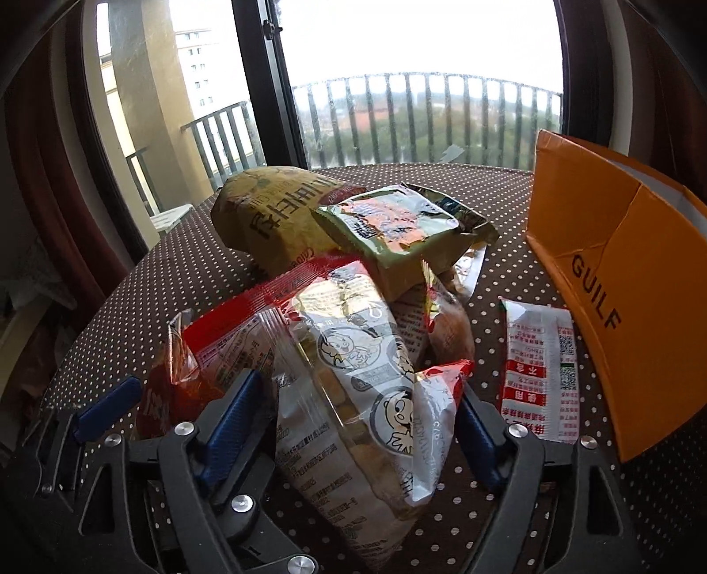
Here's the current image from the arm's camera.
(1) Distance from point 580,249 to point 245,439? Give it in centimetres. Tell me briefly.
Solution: Taking depth into account, point 245,439 and point 580,249 are 22.8 centimetres apart.
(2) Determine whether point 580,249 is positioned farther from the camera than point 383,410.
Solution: Yes.
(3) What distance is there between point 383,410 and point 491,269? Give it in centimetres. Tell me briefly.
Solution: In the real scene, point 383,410 and point 491,269 are separated by 18.6 centimetres, point to point.
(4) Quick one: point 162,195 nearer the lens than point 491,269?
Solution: No.
